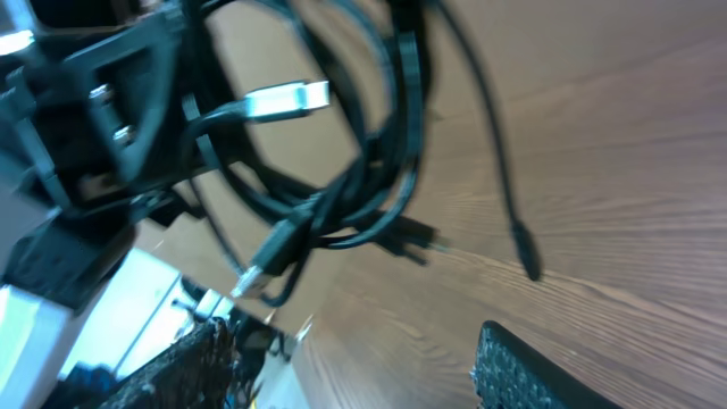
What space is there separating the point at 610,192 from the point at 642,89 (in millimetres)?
183

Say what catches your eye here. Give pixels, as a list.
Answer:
- cables (364,170)
- silver plug (278,102)

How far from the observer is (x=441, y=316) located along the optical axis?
608mm

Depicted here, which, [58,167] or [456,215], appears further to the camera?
[456,215]

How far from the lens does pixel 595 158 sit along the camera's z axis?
20.99 inches

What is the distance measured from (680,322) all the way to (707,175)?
0.169 meters

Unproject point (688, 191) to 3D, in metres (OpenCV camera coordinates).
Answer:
(0.361, -0.012, 0.402)

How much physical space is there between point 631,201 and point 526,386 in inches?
19.20

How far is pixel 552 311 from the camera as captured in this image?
451 mm

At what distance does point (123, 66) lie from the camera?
0.158 meters

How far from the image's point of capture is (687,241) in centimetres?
37.5

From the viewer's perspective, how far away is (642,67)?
0.561 m

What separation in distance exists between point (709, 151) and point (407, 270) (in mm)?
507

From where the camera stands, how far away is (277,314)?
39.54 inches

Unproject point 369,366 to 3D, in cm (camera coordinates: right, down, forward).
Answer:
(1.7, 30.6, 68.8)

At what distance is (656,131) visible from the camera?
478 millimetres

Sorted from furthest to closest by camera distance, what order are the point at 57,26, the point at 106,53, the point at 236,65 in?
the point at 236,65
the point at 57,26
the point at 106,53

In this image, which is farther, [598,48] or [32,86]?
[598,48]
